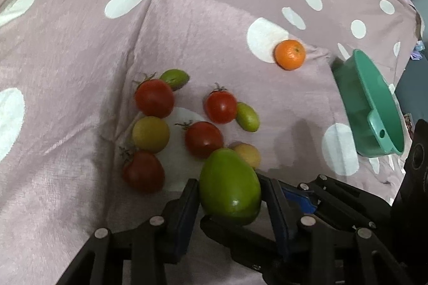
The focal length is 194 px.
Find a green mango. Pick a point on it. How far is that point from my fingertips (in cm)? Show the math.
Where the fingertips would meet: at (236, 186), depth ~ 13.1 cm
Green mango: at (228, 182), depth ~ 10.4 cm
Forward = object depth - fingertip depth = 10.4 - 13.1 = -2.7 cm
Right of the fingertips ~ -0.4 cm
Down from the fingertips ~ -0.9 cm
Total distance = sqrt(forward**2 + right**2 + down**2) = sqrt((-2.7)**2 + (-0.4)**2 + (-0.9)**2) = 2.9 cm
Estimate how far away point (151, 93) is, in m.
0.129
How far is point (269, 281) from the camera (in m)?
0.074
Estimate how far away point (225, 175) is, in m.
0.106
